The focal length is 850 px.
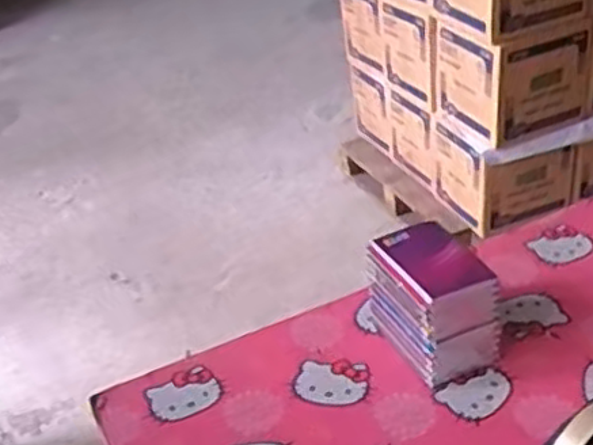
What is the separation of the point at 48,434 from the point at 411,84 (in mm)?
1506

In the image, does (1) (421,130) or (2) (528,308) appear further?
(1) (421,130)

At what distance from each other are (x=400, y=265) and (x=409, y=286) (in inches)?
2.08

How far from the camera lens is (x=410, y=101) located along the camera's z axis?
9.084 ft

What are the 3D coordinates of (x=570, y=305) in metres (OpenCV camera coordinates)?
(0.329, 0.100, 1.003)

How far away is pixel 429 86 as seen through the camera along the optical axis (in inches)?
101.73

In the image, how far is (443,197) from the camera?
8.765ft

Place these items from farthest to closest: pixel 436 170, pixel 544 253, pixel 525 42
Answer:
pixel 436 170 > pixel 525 42 > pixel 544 253

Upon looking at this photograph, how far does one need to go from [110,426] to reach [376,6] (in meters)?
2.154

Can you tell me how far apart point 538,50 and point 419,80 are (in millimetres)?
456

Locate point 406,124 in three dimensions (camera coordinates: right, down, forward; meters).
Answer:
(0.372, -0.332, 2.866)

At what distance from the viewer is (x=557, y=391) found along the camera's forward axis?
2.897ft

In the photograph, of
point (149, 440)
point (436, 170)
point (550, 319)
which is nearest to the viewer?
point (149, 440)

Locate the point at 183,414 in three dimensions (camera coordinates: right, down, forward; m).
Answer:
(-0.123, 0.210, 0.931)

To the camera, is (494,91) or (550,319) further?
(494,91)

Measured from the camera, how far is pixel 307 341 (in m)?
1.008

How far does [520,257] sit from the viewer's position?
1.087m

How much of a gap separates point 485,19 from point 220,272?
1.224 meters

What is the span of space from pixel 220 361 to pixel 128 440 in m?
0.143

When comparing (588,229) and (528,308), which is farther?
(588,229)

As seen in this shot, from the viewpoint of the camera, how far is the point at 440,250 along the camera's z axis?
927 mm

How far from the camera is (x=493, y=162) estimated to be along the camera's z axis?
2.431 m

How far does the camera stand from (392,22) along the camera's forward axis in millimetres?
2705
